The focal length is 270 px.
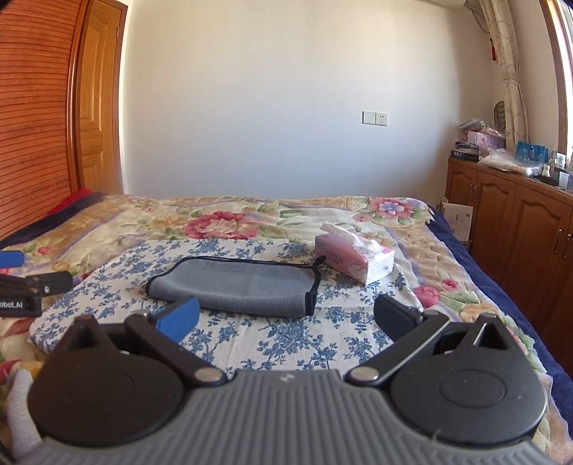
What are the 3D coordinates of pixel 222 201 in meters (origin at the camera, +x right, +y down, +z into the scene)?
(-0.271, -0.139, 1.061)

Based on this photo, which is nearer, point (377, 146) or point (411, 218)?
point (411, 218)

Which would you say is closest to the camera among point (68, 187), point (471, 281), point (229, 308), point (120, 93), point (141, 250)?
point (229, 308)

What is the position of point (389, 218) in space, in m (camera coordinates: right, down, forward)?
(0.374, -0.062, 0.930)

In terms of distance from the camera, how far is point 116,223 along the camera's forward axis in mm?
815

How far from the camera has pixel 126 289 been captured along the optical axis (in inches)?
17.62

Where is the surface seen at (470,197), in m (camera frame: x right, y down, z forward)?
(1.130, -0.232, 1.353)

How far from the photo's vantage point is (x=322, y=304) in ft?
1.44

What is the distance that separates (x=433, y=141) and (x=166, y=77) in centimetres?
200.7

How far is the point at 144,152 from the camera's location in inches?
71.13

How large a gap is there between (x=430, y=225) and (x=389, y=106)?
109.3 centimetres

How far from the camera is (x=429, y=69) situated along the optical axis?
4.596 feet

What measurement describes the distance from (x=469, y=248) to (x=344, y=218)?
101.8 cm

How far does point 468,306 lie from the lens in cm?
44.5

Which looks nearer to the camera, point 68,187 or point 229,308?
point 229,308

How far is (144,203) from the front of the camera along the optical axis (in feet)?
3.45

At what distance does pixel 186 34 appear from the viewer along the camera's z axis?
1.44m

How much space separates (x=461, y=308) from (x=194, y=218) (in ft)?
2.86

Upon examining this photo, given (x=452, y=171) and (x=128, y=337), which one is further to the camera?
(x=452, y=171)

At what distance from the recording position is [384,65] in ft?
4.74

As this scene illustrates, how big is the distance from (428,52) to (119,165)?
2.51 m

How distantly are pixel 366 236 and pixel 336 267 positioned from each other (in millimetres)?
270

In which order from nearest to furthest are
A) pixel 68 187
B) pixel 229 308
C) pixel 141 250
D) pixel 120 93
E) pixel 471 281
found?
pixel 229 308 → pixel 471 281 → pixel 141 250 → pixel 68 187 → pixel 120 93
